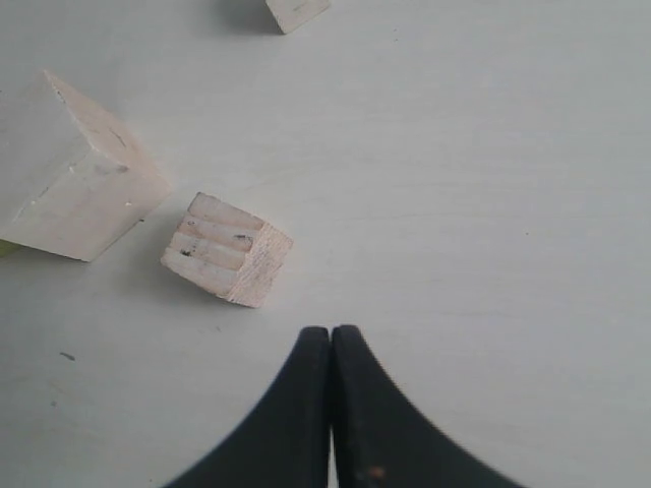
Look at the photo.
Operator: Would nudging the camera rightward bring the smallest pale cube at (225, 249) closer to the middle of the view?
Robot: no
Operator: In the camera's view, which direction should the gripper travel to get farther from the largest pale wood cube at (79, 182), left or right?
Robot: right
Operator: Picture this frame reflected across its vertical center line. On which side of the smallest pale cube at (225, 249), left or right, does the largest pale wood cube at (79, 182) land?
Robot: right
